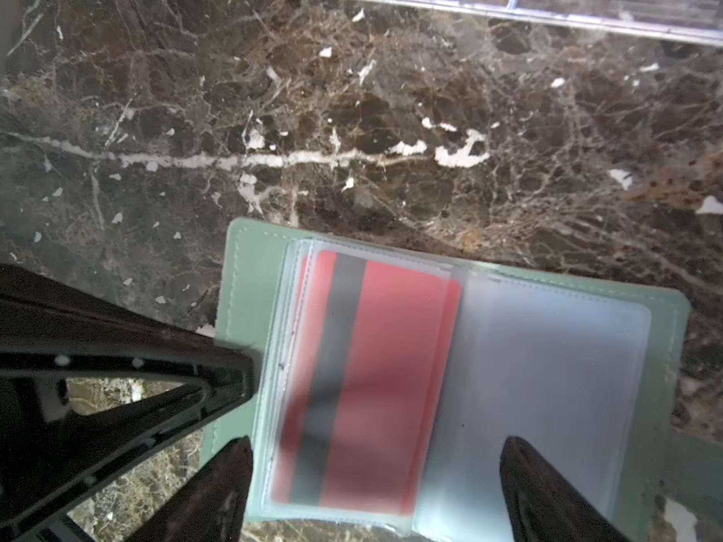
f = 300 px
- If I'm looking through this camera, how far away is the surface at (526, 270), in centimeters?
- That's 11.1 cm.
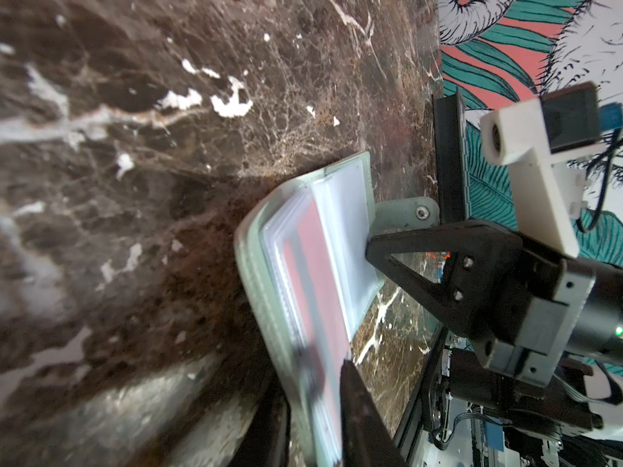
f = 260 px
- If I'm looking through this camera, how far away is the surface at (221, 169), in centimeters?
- That's 10.2 cm.
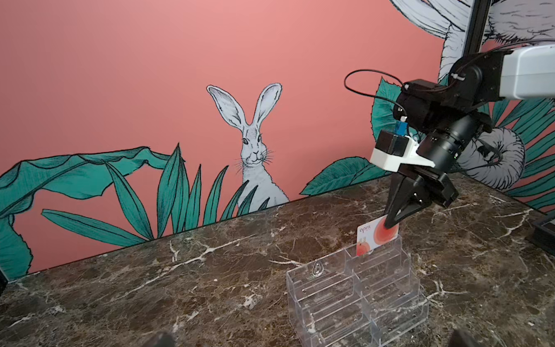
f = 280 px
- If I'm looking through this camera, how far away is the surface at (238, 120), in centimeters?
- That's 65.3 cm.
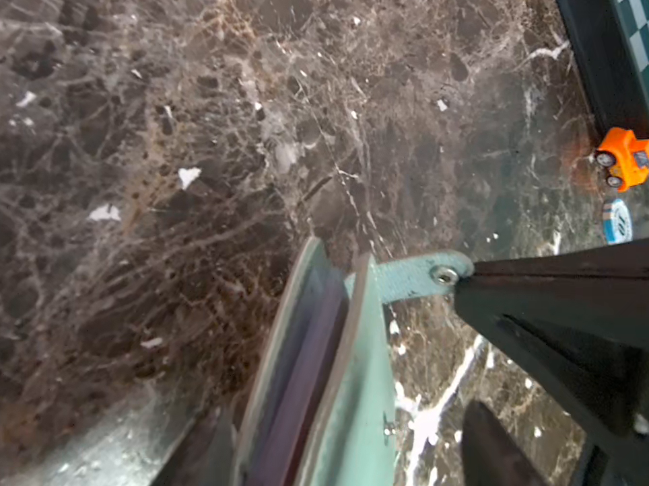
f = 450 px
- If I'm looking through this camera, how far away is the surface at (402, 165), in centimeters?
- That's 22.1 cm.
